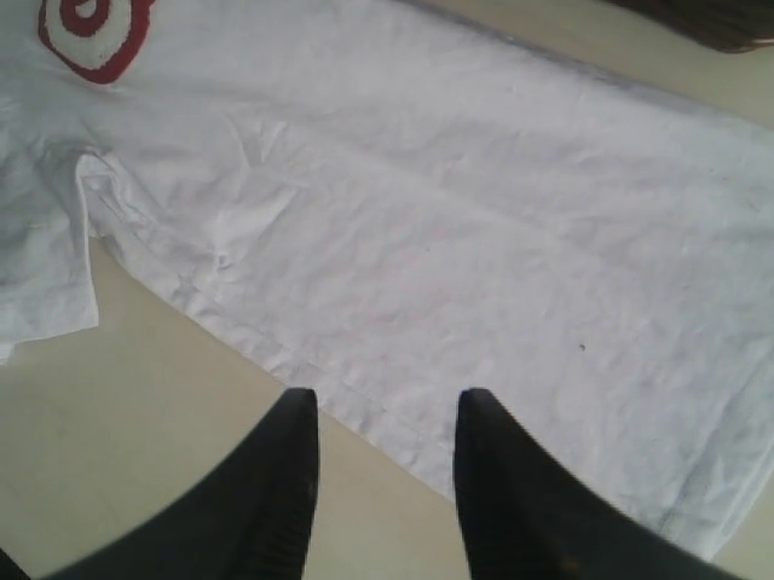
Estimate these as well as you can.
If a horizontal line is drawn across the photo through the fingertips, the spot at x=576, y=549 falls below it.
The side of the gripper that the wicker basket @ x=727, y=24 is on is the right.
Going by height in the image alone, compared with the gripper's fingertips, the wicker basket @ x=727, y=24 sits higher.
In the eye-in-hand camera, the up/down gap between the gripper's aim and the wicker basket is 3.2 inches up.
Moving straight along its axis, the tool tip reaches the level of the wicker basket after 8.8 inches.
